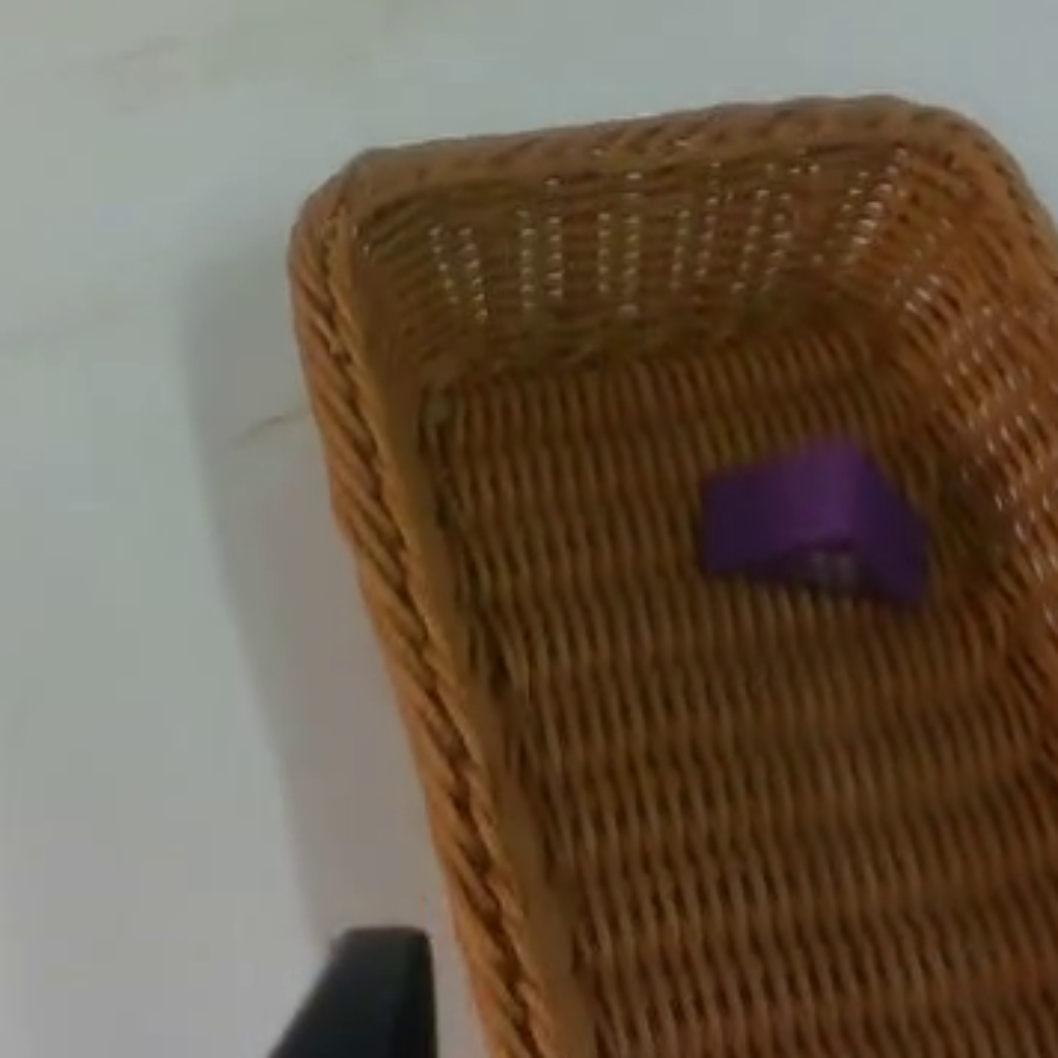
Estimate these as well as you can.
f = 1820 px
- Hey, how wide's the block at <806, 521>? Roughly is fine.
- 4 centimeters
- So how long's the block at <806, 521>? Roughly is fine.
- 6 centimeters
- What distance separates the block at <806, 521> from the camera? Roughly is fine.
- 46 centimeters
